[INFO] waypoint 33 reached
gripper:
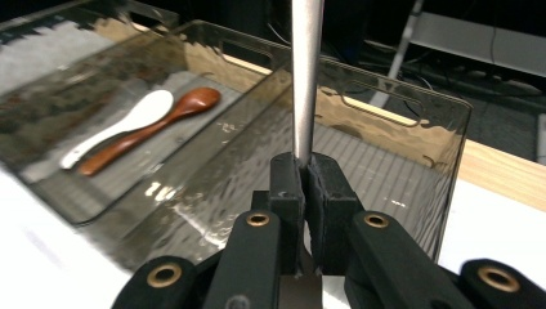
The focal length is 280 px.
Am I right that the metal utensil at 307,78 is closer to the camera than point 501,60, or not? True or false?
true
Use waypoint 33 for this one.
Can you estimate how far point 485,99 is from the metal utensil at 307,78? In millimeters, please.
around 1823 mm
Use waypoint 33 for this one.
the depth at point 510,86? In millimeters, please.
around 1561 mm
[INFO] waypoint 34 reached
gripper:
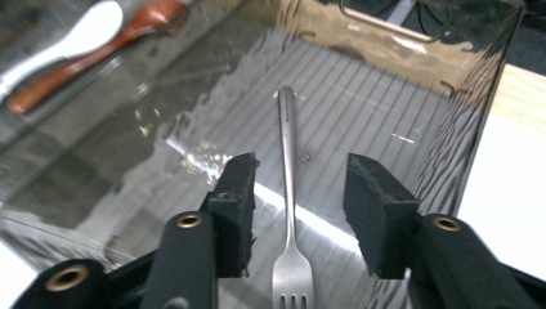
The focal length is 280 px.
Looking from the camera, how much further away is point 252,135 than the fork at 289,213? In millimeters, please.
around 28 mm
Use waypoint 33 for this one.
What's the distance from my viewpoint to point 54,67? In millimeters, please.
around 405 mm
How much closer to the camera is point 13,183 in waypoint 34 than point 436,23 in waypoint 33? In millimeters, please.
1105 mm
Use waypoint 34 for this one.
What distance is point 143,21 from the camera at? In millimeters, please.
around 266 mm
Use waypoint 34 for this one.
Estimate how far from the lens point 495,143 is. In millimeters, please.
around 208 mm
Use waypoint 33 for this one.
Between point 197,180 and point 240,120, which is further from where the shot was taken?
point 240,120
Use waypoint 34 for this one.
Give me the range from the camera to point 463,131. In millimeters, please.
around 149 mm
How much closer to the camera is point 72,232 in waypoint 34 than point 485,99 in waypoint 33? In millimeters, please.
1309 mm
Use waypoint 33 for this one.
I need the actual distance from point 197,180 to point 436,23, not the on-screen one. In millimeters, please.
around 1502 mm
